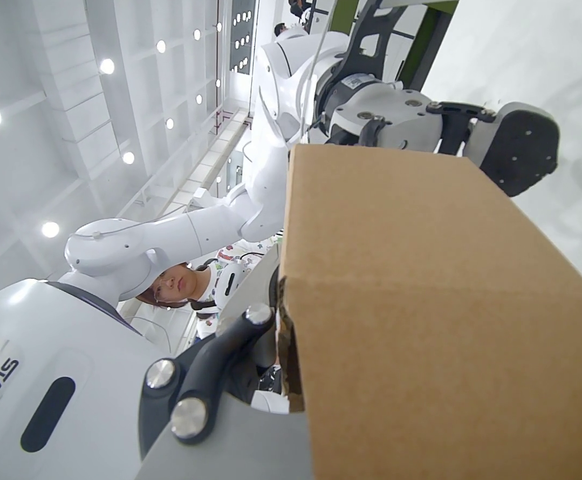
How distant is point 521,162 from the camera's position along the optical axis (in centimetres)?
15.2

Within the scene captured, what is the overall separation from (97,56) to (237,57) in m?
3.118

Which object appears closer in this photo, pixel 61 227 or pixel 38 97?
pixel 38 97

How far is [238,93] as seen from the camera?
6401 mm

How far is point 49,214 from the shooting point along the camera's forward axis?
379.4 cm

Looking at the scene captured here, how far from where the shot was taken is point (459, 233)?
0.074 meters

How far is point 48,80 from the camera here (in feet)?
11.347

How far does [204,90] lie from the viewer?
610.7 cm

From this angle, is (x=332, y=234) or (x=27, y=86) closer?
(x=332, y=234)

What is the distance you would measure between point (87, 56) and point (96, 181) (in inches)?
77.11

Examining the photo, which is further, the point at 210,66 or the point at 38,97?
the point at 210,66

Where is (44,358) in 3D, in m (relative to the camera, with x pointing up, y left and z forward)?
(-0.122, 0.255, 0.249)

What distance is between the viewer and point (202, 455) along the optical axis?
51mm

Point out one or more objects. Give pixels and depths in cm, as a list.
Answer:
- cardboard (435, 317): 5.6 cm

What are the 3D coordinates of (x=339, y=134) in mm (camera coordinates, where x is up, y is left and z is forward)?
(76, -33, 179)

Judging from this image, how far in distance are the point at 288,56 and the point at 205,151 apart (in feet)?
22.522

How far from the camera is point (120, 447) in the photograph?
259 millimetres

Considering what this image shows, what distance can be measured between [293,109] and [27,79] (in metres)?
5.182
